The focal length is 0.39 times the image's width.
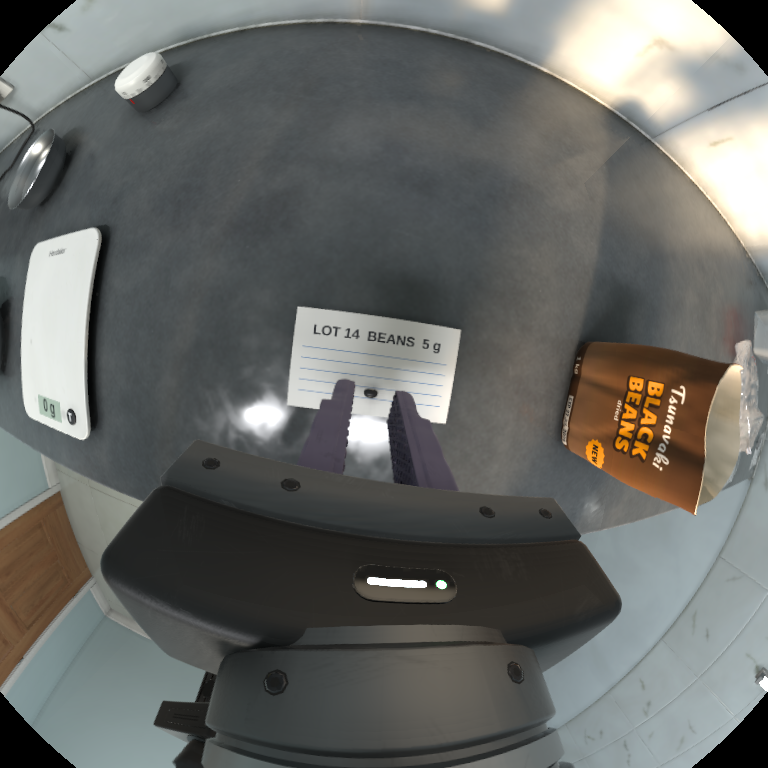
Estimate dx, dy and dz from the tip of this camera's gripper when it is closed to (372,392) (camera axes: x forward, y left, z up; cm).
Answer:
(3.5, 0.1, 0.6)

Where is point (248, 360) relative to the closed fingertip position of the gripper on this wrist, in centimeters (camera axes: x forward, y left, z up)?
(3.1, 9.9, 3.0)

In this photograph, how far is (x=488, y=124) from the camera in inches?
7.83

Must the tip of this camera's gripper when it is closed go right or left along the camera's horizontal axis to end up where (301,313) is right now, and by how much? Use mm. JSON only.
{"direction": "left", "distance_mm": 54}

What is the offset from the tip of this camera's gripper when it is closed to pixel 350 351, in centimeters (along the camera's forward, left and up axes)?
(3.5, 1.7, 3.6)

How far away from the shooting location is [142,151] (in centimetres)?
16.8

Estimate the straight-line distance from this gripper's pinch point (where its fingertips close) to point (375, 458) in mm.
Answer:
72

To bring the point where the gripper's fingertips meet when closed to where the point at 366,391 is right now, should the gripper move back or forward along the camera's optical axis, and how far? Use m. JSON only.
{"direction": "forward", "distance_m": 0.035}

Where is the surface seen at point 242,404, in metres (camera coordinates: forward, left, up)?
(0.221, 0.114, -0.017)

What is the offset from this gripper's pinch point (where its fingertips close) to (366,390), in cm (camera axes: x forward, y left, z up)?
(3.6, 0.5, 0.7)

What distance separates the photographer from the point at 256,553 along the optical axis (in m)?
0.04

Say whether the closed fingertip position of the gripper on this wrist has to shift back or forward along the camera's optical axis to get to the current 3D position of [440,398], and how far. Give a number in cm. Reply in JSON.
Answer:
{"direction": "forward", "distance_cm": 4.7}

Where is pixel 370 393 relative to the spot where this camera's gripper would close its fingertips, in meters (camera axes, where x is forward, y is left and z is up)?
(0.035, 0.002, 0.005)

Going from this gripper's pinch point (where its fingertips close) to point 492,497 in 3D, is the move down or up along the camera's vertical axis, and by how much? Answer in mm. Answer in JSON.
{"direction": "down", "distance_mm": 21}

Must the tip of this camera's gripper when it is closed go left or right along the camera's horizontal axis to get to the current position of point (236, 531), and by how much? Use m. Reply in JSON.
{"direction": "left", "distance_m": 0.020}

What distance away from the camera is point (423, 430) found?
5.31 inches

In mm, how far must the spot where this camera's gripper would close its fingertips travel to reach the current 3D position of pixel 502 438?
133
